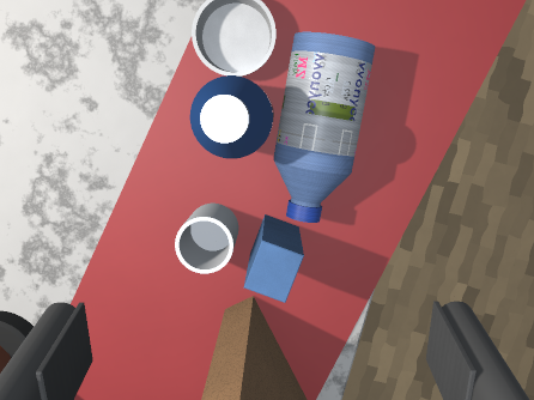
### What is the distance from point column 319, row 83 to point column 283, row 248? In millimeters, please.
Roughly 131 millimetres

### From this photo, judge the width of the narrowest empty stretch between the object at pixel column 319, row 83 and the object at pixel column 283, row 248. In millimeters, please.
Roughly 13 millimetres

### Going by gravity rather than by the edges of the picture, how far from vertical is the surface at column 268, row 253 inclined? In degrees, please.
Roughly 90°

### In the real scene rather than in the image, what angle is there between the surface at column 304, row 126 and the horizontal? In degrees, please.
Roughly 25°

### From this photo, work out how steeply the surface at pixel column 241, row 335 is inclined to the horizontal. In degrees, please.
Roughly 90°

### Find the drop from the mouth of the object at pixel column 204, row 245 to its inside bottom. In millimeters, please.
Roughly 53 millimetres

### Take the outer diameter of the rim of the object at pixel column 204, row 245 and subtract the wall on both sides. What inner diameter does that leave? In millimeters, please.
Roughly 42 millimetres

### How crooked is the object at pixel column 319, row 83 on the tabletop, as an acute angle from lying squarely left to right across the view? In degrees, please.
Roughly 81°

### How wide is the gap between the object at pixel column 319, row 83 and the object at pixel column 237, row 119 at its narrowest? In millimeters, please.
Roughly 5 millimetres

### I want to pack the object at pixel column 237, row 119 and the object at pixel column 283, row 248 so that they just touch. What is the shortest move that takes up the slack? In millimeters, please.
Roughly 66 millimetres

